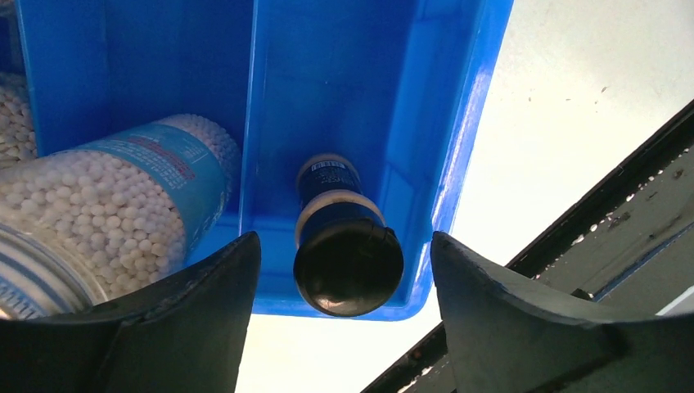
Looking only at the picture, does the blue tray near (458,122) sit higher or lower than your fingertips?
Higher.
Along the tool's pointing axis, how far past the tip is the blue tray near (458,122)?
28 millimeters.
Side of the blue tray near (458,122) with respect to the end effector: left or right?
Right.
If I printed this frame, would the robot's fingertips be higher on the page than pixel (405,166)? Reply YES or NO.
NO.
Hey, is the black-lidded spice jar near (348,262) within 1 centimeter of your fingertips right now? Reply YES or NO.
NO.
